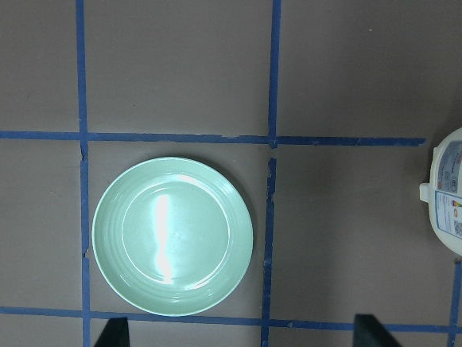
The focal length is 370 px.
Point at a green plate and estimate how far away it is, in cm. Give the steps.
Position in the image: (172, 236)
Endpoints: (92, 244), (252, 229)
Size in the image = √((252 - 92)² + (244 - 229)²) = 161 px
Physical size ≈ 20.3 cm
Distance = focal length · physical size / size in the image = 370 · 20.3 / 161 = 46.7 cm
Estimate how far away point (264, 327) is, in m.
0.493
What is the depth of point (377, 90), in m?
0.447
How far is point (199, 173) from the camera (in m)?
0.454
